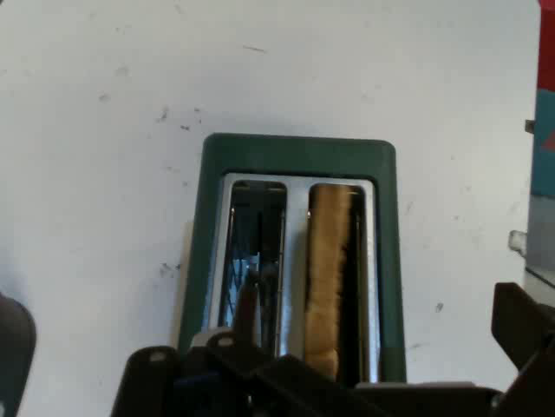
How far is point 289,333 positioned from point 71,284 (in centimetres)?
24.8

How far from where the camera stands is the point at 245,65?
21.68 inches

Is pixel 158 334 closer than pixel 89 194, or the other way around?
pixel 158 334

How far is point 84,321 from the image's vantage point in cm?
43.7

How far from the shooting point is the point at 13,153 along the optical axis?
0.502 metres

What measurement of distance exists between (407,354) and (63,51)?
0.452 metres

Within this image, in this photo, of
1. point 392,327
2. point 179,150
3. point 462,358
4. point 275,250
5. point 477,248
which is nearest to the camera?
point 392,327

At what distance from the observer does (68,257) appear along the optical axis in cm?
45.9

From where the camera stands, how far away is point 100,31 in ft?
1.855

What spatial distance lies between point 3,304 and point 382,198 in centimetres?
28.9

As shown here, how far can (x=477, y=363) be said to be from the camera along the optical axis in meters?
0.428

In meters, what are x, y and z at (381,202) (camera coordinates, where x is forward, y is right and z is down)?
(0.314, 0.062, -0.003)

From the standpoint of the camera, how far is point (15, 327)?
39.7 cm

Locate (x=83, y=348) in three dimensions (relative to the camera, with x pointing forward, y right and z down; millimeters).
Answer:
(427, -157, 114)

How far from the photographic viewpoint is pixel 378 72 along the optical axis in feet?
1.804

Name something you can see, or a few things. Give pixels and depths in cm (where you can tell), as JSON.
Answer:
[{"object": "toaster", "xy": [298, 153], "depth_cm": 32.8}, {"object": "toast", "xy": [329, 279]}]

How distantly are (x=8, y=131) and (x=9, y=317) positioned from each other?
20.5 cm

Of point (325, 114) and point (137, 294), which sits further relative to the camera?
point (325, 114)
